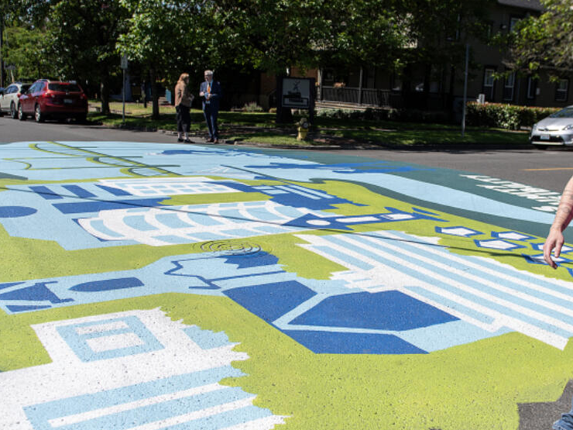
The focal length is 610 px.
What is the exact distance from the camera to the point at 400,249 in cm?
654

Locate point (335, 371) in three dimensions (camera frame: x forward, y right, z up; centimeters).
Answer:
(377, 30, -96)

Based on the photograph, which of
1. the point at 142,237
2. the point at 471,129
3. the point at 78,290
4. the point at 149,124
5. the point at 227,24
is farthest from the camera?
the point at 471,129

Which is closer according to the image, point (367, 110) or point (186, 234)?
point (186, 234)

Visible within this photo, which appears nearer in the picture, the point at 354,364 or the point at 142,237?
the point at 354,364

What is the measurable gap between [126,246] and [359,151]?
12.4m

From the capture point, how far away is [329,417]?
3250 millimetres

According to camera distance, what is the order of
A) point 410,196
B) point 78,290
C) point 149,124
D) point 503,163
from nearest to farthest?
point 78,290 < point 410,196 < point 503,163 < point 149,124

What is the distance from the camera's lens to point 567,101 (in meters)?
43.2

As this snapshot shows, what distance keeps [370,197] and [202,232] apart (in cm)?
365

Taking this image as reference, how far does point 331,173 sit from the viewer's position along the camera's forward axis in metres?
12.3

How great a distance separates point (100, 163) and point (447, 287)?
28.2ft

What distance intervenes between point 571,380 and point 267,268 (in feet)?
9.22

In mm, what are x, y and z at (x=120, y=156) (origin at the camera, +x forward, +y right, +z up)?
(13516, -3643, 1296)

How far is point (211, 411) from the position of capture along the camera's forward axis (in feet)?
10.6

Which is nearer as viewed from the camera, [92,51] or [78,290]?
[78,290]

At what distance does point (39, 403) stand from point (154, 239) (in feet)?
11.1

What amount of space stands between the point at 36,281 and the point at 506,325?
379cm

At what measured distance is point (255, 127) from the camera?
23971 mm

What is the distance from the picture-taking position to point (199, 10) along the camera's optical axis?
20.2 metres

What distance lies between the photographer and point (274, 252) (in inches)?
246

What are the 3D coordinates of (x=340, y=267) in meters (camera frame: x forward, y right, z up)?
(5.82, 0.52, -0.50)

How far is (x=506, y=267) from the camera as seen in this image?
6.09 metres
